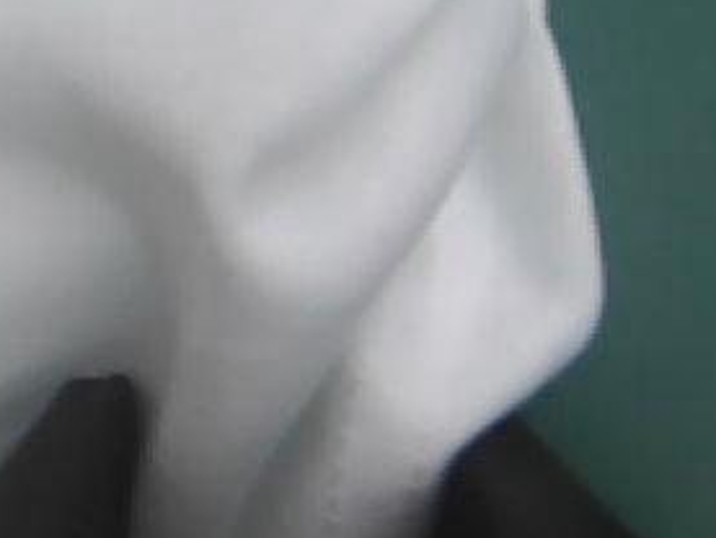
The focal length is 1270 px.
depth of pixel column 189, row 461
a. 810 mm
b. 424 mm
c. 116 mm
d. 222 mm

c

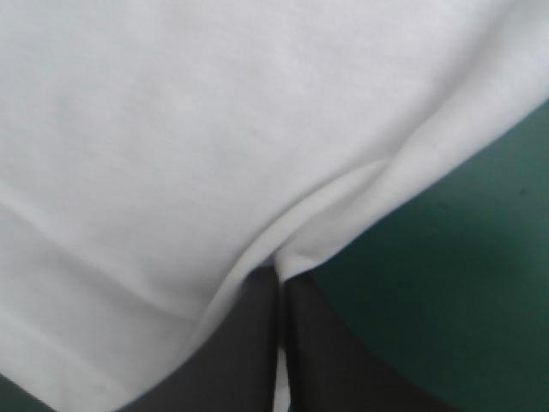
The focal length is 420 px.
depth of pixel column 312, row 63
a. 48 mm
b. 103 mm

b

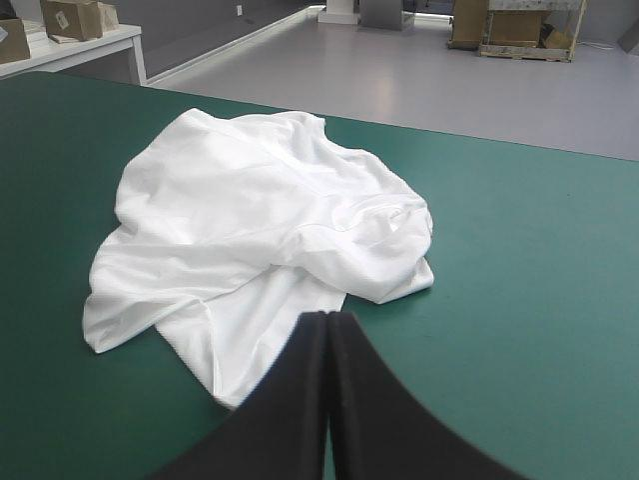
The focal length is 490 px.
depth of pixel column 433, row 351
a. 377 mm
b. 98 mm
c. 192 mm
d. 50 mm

a

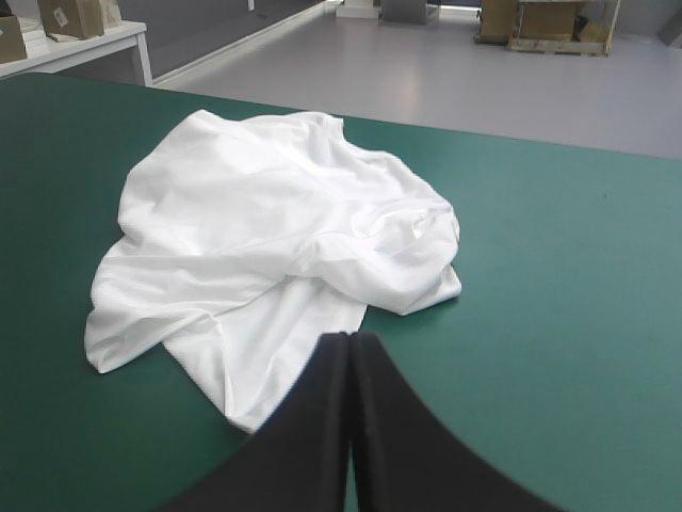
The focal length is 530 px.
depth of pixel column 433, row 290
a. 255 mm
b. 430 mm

b

